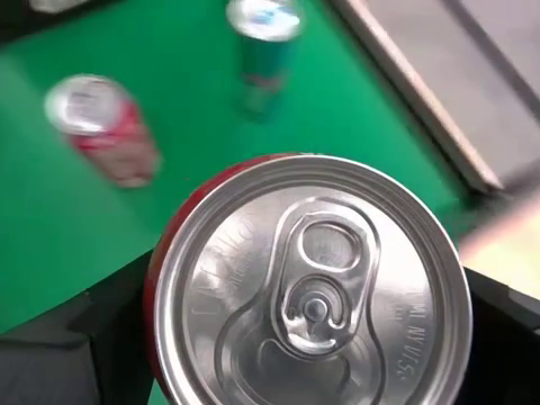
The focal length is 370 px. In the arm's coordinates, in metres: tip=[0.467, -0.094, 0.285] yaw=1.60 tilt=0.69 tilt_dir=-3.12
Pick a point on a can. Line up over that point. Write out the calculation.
Can: pixel (92, 110)
Where the gripper would land: (294, 262)
Gap right in the picture ≈ -0.141 m
Gap up in the picture ≈ 0.141 m
Picture right, in the arm's axes = (cos(yaw), sin(yaw)) = (cos(1.60), sin(1.60)) = (-0.029, 1.000)
Picture up, in the arm's axes = (-sin(yaw), cos(yaw)) = (-1.000, -0.029)
Move = gap right × picture right + gap up × picture up = -0.141 × (-0.029, 1.000) + 0.141 × (-1.000, -0.029) = (-0.137, -0.145) m
New position = tip + move = (0.467, -0.094) + (-0.137, -0.145) = (0.330, -0.239) m
Distance to move = √((-0.137)² + (-0.145)²) = 0.199 m
Lined up before moving (within 0.02 m)? 0.199 ≥ 0.02, so no
